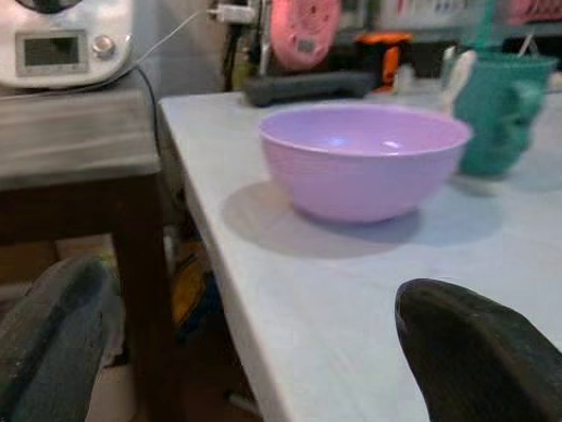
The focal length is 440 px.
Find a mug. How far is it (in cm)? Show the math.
Position in the image: (502, 95)
Edge pixels: (455, 98), (531, 124)
Apparent size = sqrt((531 - 455)^2 + (124 - 98)^2) = 80 px
Real size ≈ 6.0 cm
Distance from the camera = focal length * real size / apparent size = 440 * 6.0 / 80 = 33.0 cm
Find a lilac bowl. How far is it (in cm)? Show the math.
Position in the image: (350, 162)
Edge pixels: (267, 163), (457, 163)
Apparent size = 457 - 267 = 190 px
Real size ≈ 11.8 cm
Distance from the camera = focal length * real size / apparent size = 440 * 11.8 / 190 = 27.3 cm
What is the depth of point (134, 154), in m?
0.468
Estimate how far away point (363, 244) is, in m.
0.295
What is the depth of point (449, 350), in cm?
8.0
